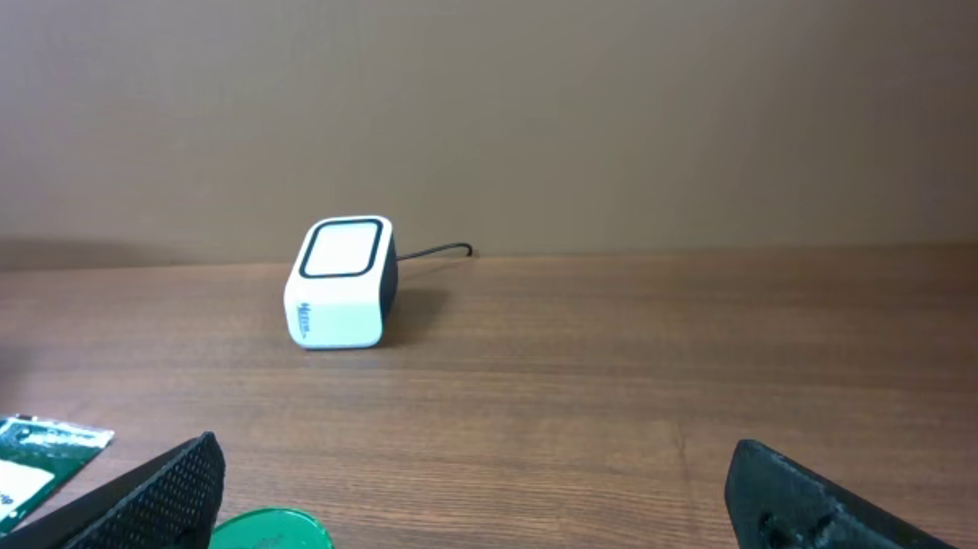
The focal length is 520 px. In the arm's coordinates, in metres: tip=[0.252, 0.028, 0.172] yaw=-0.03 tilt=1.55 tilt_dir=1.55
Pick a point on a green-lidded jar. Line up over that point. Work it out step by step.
Green-lidded jar: pixel (271, 536)
Spot straight below the gripper: below the image
Error right in the image ≈ -0.091 m
Error up in the image ≈ 0.071 m
Image right, in the arm's axes = (cos(yaw), sin(yaw)) = (cos(-0.03), sin(-0.03)) = (1.000, -0.030)
Image up, in the arm's axes = (-sin(yaw), cos(yaw)) = (0.030, 1.000)
Move = error right × image right + error up × image up = -0.091 × (1.000, -0.030) + 0.071 × (0.030, 1.000) = (-0.089, 0.074) m
New position = tip + move = (0.252, 0.028) + (-0.089, 0.074) = (0.163, 0.102) m
Distance to move = √((-0.089)² + 0.074²) = 0.116 m
Lined up already (within 0.02 m)? 0.116 ≥ 0.02, so no
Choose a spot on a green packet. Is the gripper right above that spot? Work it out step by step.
Green packet: pixel (26, 451)
Spot straight below the gripper: below the image
Error right in the image ≈ -0.349 m
Error up in the image ≈ 0.213 m
Image right, in the arm's axes = (cos(yaw), sin(yaw)) = (cos(-0.03), sin(-0.03)) = (1.000, -0.030)
Image up, in the arm's axes = (-sin(yaw), cos(yaw)) = (0.030, 1.000)
Move = error right × image right + error up × image up = -0.349 × (1.000, -0.030) + 0.213 × (0.030, 1.000) = (-0.343, 0.223) m
New position = tip + move = (0.252, 0.028) + (-0.343, 0.223) = (-0.091, 0.251) m
Distance to move = √((-0.343)² + 0.223²) = 0.409 m
Lined up (within 0.02 m)? 0.409 ≥ 0.02, so no
